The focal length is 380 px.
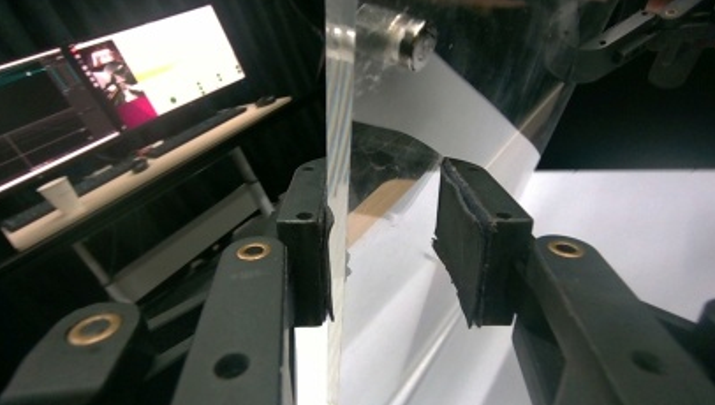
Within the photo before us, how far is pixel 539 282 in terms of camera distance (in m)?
0.070

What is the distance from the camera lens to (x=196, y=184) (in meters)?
1.888

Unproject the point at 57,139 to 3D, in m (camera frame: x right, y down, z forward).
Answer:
(-1.128, -0.235, 1.443)

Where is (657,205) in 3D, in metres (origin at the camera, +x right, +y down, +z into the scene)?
(0.343, 0.003, 0.428)

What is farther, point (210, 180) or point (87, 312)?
point (210, 180)

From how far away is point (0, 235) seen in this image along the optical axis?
3.992 ft

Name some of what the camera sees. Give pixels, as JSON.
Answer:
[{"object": "clear end wall", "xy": [339, 171]}]

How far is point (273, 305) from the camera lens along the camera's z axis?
6.3cm

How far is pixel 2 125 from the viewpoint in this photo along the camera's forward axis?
4.420 ft

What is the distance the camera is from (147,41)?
1609 mm

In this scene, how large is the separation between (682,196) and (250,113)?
1474 mm

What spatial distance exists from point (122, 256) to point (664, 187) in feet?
6.244

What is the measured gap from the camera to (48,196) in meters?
1.113

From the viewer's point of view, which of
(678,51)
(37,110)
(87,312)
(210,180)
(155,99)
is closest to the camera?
(87,312)

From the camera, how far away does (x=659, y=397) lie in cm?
4.5

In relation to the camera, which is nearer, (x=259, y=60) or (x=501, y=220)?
(x=501, y=220)
